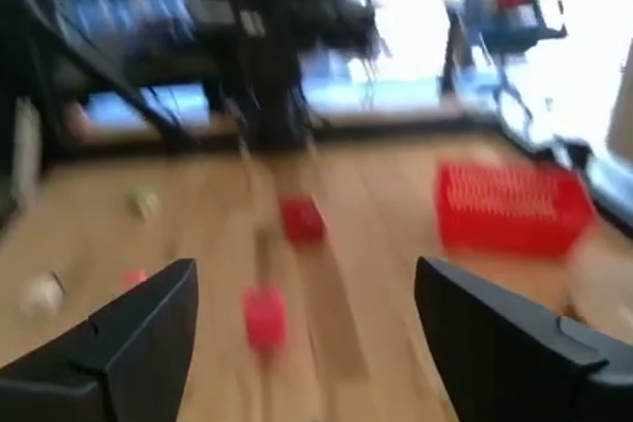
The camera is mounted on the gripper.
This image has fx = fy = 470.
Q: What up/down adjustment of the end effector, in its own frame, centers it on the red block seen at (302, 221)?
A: 6.1 inches down.
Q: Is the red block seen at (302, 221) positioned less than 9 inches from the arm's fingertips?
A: No.
